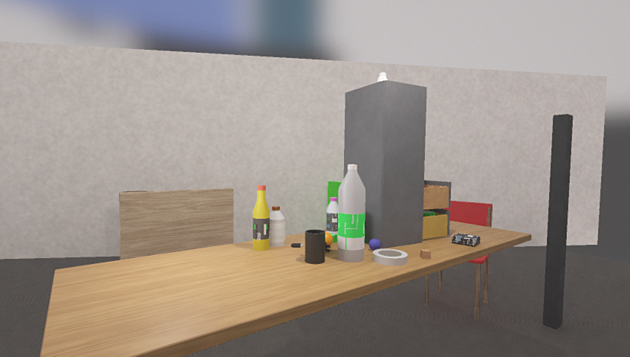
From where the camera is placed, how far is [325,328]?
229.2 cm

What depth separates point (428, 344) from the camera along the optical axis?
210.2 centimetres

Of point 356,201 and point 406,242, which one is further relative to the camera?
point 406,242

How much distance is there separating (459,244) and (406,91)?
0.633m

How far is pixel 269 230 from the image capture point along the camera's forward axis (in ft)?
3.820

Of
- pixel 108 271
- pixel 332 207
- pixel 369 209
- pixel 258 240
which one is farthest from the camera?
pixel 332 207

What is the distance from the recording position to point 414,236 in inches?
49.98

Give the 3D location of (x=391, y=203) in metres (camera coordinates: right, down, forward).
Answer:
(0.285, 0.093, 1.203)

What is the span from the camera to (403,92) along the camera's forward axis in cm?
120.6

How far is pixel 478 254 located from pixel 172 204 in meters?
2.012

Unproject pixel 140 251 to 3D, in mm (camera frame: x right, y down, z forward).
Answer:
(-1216, 503, 2236)

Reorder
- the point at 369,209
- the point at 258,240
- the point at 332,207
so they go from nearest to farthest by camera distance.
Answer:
the point at 258,240, the point at 369,209, the point at 332,207

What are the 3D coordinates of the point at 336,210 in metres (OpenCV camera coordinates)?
(0.096, 0.142, 1.409)

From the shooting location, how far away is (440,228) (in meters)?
1.363

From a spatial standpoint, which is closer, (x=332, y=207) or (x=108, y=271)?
(x=108, y=271)

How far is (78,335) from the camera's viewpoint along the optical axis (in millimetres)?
580

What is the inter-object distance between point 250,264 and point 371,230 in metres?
0.486

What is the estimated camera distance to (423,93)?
125.4 centimetres

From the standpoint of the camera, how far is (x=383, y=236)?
1194 millimetres

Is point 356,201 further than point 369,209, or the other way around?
point 369,209

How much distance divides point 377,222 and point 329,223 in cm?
27.4

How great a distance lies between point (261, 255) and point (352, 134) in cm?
61.0

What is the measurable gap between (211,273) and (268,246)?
0.931 ft
